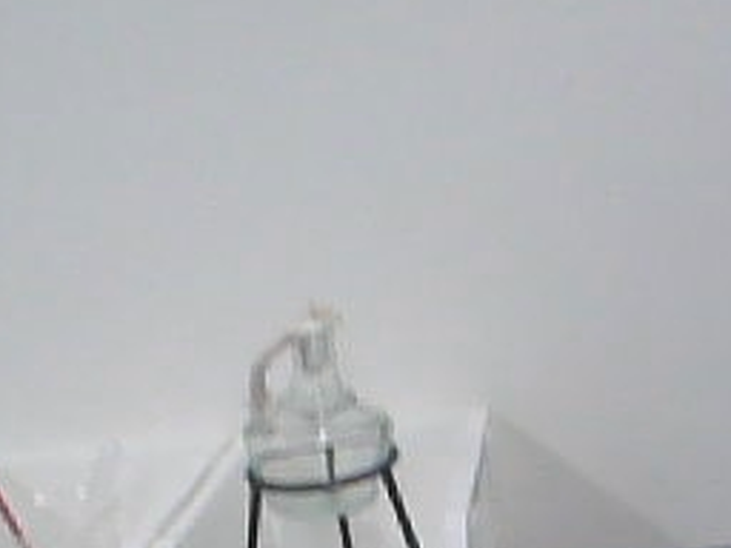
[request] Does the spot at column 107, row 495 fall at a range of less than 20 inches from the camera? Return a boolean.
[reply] false
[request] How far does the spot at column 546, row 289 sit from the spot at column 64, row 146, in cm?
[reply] 29.3 centimetres
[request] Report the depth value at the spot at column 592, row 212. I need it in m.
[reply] 0.833 metres
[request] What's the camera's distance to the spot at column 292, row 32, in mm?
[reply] 836 millimetres
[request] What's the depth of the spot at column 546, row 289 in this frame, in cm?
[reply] 84.6 centimetres
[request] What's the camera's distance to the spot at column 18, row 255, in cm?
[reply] 87.9 centimetres
